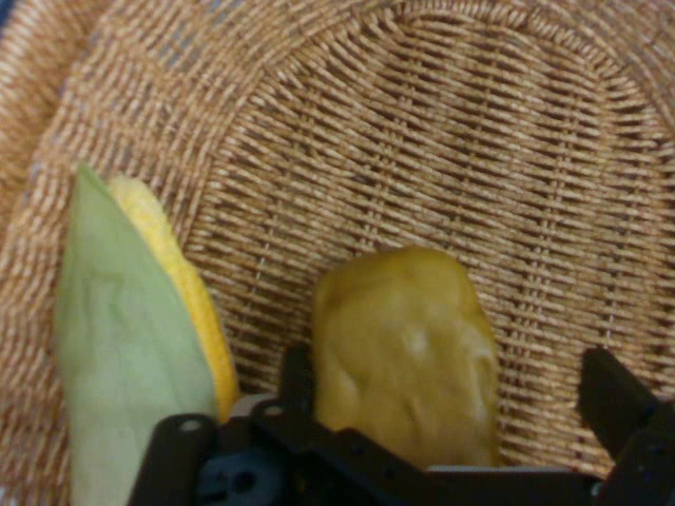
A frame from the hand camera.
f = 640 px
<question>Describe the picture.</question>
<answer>A black gripper is over a woven wicker surface holding an ear of corn in a green husk and a shiny, lumpy olive-yellow object.</answer>
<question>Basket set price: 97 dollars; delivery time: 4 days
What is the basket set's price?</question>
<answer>The basket set costs 97 dollars.</answer>
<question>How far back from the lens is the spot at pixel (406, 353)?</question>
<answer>17.3 cm</answer>
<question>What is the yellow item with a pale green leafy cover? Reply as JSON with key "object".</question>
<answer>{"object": "corn"}</answer>
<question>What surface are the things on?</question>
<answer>A brown woven wicker surface</answer>
